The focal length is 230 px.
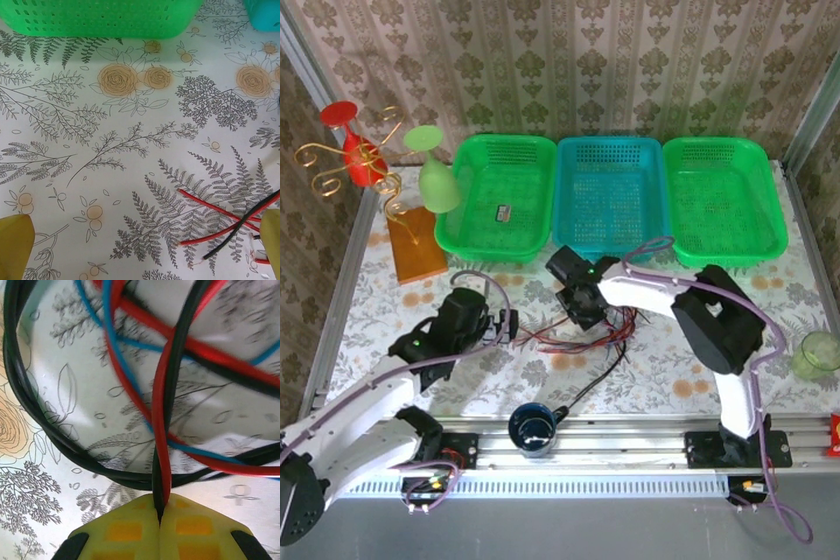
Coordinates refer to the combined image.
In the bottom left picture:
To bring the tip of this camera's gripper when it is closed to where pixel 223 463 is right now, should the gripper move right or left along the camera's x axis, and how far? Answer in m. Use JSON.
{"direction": "right", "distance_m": 0.020}

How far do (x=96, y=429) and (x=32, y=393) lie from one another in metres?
0.03

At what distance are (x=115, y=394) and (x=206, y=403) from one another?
0.104 feet

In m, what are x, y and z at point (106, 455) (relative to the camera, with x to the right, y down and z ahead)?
(-0.014, 0.015, 0.097)

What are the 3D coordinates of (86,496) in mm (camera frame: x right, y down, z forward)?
(-26, 38, 115)

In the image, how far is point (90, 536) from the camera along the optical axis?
0.210 feet

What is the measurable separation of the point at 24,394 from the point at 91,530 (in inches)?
2.34

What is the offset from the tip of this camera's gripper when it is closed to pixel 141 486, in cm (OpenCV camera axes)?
(-0.7, -0.8, 0.2)

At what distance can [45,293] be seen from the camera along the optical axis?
0.243ft

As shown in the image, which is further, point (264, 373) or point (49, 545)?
point (49, 545)

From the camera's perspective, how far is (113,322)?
7.0cm

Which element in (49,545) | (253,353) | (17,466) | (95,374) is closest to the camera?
(253,353)

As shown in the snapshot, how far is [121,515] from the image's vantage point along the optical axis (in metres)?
0.07

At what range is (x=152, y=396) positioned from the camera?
7.0 centimetres

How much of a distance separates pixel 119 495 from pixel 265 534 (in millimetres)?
63

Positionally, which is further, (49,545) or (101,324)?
(49,545)

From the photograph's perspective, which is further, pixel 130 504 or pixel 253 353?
pixel 130 504

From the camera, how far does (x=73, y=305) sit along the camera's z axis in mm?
73

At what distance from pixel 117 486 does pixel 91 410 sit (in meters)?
0.04

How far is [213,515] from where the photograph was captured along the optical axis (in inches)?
2.81

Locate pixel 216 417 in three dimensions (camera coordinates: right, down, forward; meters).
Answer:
(0.025, -0.001, 0.072)

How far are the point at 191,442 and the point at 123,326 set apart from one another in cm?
4.4

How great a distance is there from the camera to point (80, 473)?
0.11 meters

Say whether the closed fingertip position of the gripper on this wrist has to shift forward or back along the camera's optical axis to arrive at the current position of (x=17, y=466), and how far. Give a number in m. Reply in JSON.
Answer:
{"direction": "forward", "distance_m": 0.030}

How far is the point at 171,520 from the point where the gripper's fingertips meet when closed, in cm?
2.3

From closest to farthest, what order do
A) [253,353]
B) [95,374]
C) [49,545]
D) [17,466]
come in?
[253,353], [95,374], [17,466], [49,545]

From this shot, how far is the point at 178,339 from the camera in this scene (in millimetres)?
61
